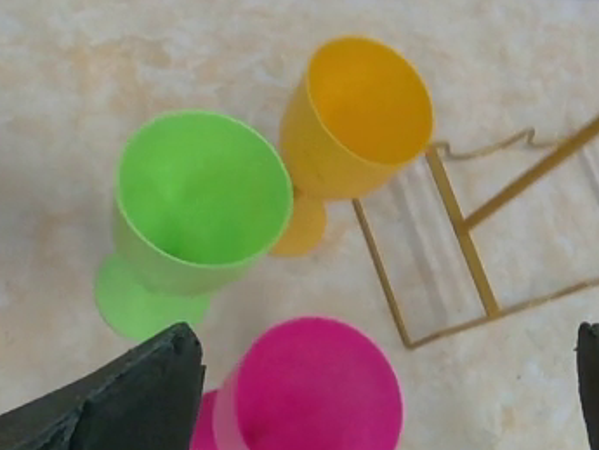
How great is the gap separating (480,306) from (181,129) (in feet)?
1.045

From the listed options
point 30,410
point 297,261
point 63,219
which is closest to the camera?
point 30,410

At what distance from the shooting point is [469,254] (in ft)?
1.704

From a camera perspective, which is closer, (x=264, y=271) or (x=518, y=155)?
(x=264, y=271)

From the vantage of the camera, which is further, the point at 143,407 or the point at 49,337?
the point at 49,337

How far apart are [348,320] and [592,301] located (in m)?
0.256

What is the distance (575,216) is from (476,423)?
245mm

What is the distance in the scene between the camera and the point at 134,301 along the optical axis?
0.463 m

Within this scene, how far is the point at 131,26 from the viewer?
1.800 feet

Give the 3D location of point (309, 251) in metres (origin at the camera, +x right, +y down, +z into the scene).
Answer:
(0.009, 0.020, 0.525)

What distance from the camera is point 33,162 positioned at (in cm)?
48.1

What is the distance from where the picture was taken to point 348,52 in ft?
1.339

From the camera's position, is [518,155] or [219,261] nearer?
[219,261]

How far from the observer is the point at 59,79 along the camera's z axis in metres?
0.511

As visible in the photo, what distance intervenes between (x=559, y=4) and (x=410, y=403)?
513 millimetres

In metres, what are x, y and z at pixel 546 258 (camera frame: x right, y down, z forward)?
(0.229, 0.030, 0.607)

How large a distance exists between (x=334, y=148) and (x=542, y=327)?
309 mm

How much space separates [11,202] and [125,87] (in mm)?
121

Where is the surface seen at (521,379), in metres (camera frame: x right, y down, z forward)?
(0.186, 0.130, 0.547)

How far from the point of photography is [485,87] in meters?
0.662

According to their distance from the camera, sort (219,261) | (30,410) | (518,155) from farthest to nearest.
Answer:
(518,155), (219,261), (30,410)

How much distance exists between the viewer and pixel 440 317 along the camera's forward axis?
0.543 meters

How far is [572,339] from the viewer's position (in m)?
0.581
